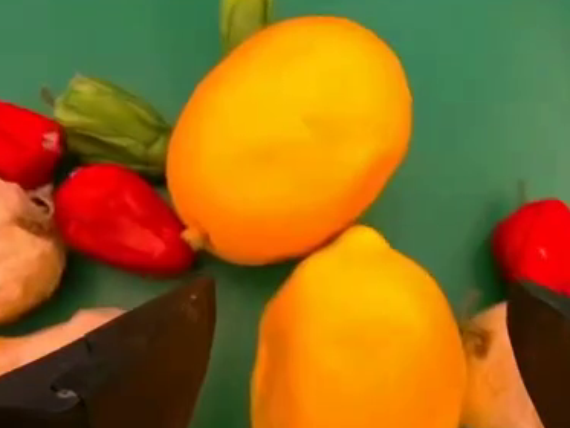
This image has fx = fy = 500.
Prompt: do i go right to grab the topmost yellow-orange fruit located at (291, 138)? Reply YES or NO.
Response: NO

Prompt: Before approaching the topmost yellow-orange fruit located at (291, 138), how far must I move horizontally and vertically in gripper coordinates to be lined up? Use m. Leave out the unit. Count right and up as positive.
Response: -0.017, 0.033

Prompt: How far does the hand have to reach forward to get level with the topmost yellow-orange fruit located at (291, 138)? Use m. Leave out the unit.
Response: 0.014

